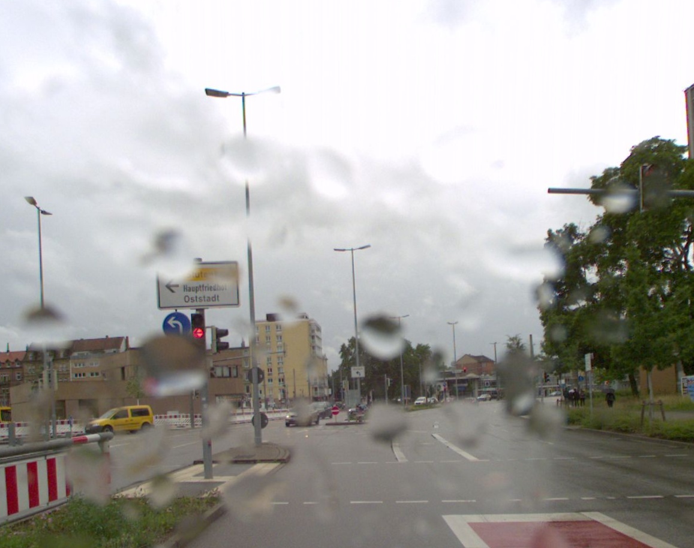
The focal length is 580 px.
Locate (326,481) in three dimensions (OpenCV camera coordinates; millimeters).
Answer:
(-425, 4026, 10974)

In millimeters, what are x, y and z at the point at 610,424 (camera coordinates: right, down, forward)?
(10451, 5870, 22703)

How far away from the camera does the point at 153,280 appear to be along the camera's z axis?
486 inches

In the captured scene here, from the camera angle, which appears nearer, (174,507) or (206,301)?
(174,507)

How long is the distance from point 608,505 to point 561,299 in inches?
1745

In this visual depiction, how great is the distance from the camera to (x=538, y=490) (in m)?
9.25

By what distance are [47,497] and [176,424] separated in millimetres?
42382

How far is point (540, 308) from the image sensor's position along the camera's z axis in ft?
185

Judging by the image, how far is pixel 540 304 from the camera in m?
56.4

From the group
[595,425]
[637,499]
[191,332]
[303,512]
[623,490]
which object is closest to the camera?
[303,512]

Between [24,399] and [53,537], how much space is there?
178 ft

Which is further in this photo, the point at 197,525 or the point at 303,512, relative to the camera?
the point at 303,512

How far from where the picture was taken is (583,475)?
1080 cm

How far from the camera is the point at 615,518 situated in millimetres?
6828

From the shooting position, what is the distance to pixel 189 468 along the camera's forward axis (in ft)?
43.9

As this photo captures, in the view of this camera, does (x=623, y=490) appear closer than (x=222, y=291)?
Yes

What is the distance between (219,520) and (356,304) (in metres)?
34.3

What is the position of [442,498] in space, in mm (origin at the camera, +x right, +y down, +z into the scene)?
(1484, 3425, 8611)

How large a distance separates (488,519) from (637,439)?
574 inches

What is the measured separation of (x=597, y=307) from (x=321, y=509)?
143 feet

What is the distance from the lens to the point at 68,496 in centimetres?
614

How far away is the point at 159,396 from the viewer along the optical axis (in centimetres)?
5758

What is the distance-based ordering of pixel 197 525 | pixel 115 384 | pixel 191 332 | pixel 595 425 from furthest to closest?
1. pixel 115 384
2. pixel 595 425
3. pixel 191 332
4. pixel 197 525
